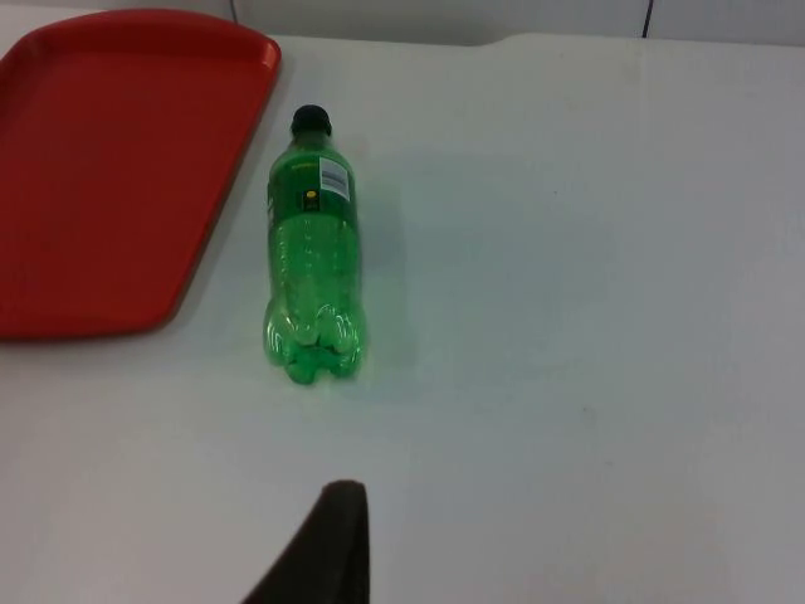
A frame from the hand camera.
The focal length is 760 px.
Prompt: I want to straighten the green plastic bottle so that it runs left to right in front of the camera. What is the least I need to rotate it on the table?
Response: 87 deg

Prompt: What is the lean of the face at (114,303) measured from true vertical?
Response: 89 deg

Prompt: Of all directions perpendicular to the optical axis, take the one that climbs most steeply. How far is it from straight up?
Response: 48 deg

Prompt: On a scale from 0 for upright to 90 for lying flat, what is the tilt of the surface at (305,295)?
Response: 60 deg

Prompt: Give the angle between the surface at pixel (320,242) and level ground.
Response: 19 deg

